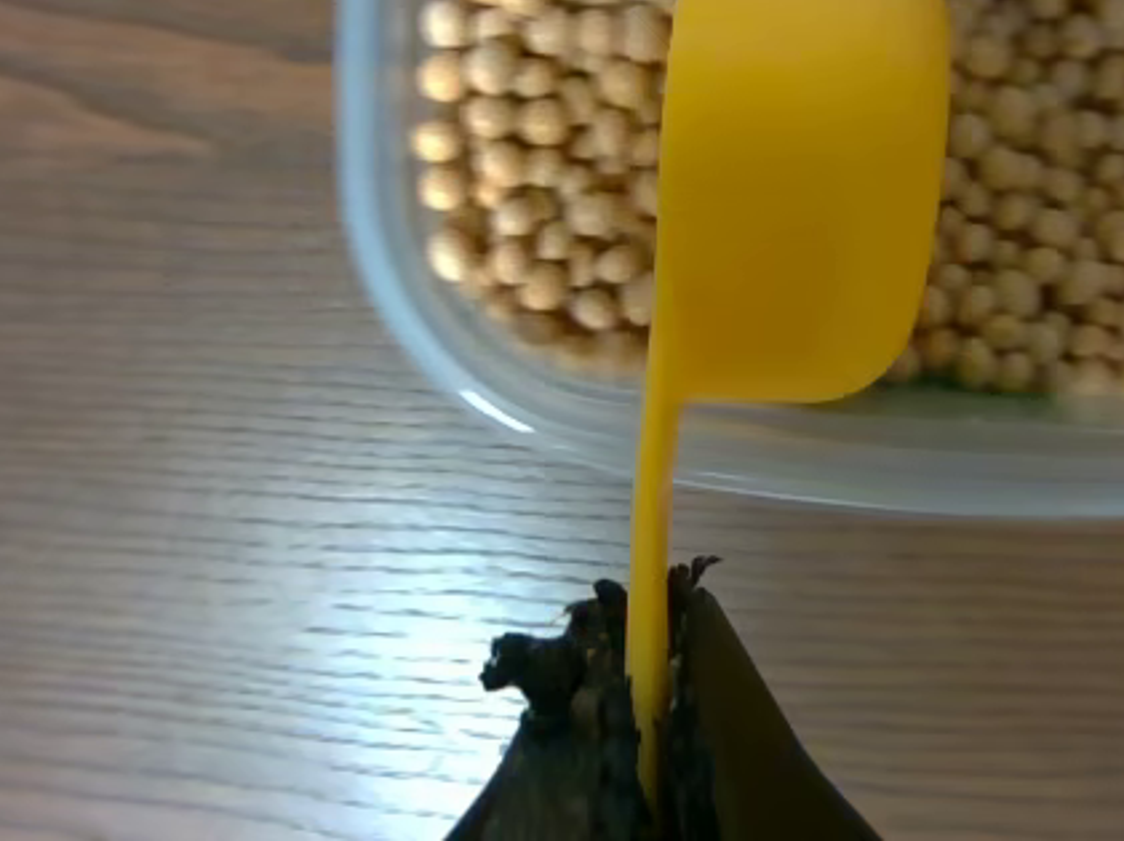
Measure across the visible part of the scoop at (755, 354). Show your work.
Real size ≈ 2.8 cm
Endpoints: (651, 347), (888, 365)
Size in pixels = √((888 − 651)² + (365 − 347)²) = 238 px
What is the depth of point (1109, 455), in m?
0.120
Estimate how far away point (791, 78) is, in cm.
9.0
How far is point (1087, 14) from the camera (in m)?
0.138
